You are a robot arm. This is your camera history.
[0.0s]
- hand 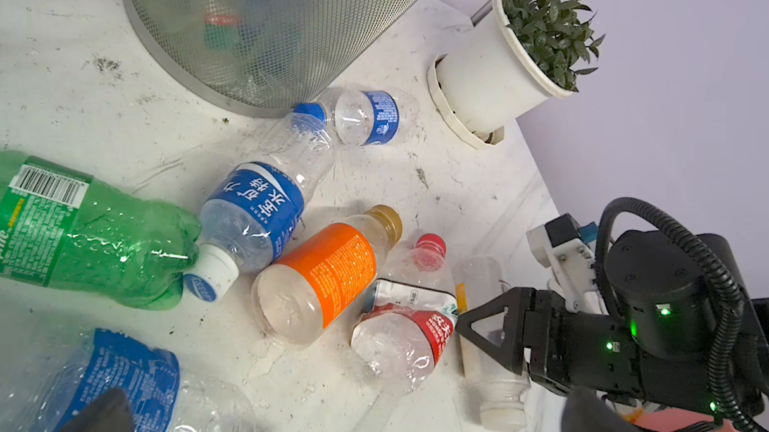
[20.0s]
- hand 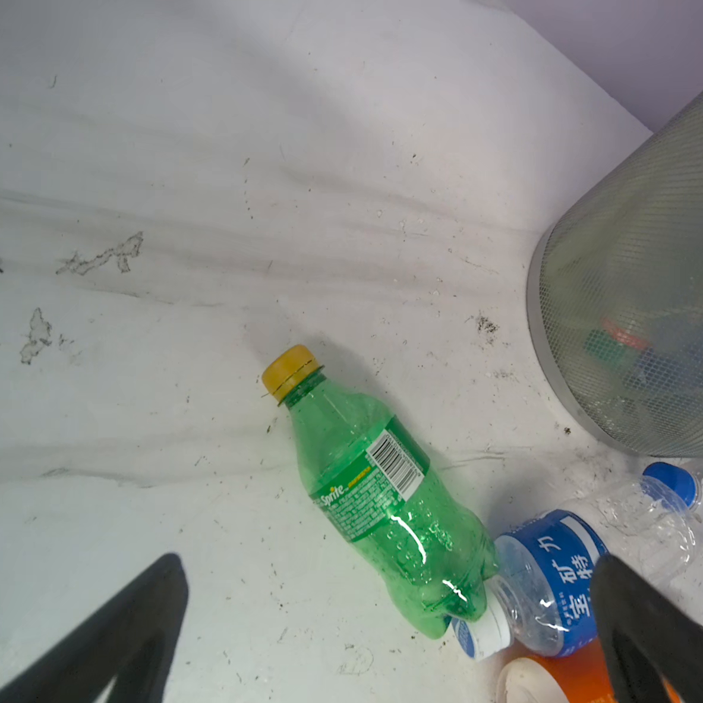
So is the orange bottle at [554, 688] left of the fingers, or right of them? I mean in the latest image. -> right
